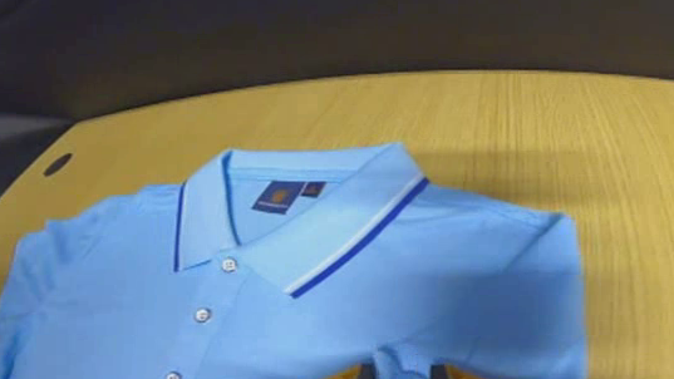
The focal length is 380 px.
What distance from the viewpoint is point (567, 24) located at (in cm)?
23.4

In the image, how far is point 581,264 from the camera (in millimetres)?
148

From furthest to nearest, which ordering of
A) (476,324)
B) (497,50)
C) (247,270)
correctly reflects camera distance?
1. (497,50)
2. (247,270)
3. (476,324)

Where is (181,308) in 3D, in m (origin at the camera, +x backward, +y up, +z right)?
(-0.197, -0.073, -0.094)

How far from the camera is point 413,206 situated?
197 mm

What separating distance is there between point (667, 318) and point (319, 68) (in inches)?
14.11

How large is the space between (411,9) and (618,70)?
7.76 inches

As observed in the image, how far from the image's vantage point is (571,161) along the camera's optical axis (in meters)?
0.21

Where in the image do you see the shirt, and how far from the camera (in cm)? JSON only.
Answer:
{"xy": [122, 318], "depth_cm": 20.3}

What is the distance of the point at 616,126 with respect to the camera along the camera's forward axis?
0.22m

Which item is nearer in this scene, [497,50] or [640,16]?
[640,16]

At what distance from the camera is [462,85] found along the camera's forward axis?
29.2cm

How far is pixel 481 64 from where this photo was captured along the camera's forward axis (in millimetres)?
305

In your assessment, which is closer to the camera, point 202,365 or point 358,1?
point 202,365

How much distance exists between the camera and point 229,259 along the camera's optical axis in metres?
0.21

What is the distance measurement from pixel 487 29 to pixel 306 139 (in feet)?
0.59

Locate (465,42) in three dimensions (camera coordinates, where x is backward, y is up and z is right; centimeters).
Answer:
(-28.8, 14.7, 10.2)

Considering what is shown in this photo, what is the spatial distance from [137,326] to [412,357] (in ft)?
0.55
